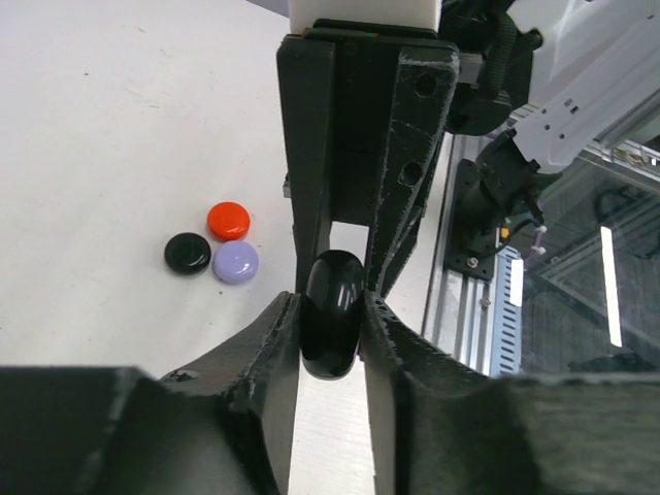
distance the surface at (624, 335) to the surface at (225, 81) (cm) = 66.7
the surface at (352, 450) depth from viewpoint (cm) = 39.9
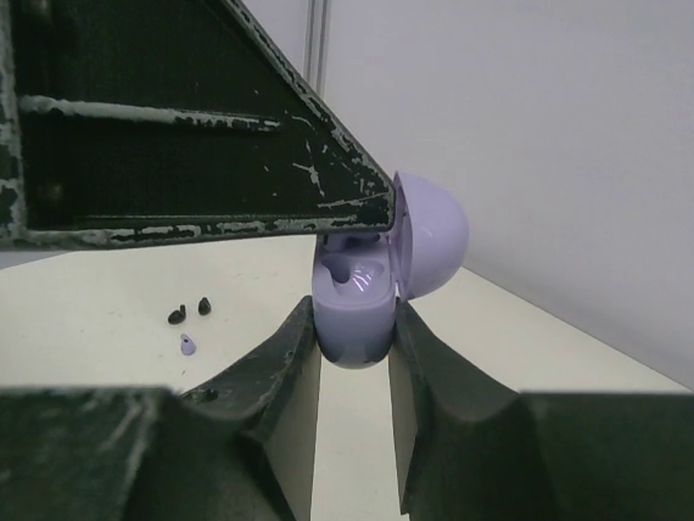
distance the surface at (190, 382) to the surface at (317, 73) (cm) = 61.3
the surface at (152, 231) depth from viewpoint (cm) = 8.9
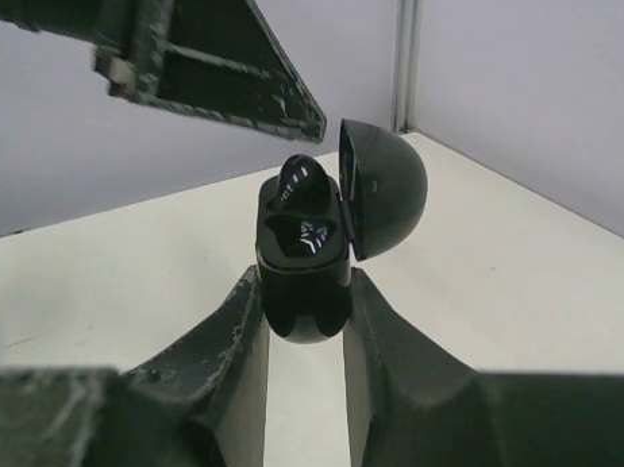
distance the surface at (272, 43) to the surface at (304, 390) (cm) = 30.3
the surface at (272, 43) depth from viewpoint (cm) = 21.8
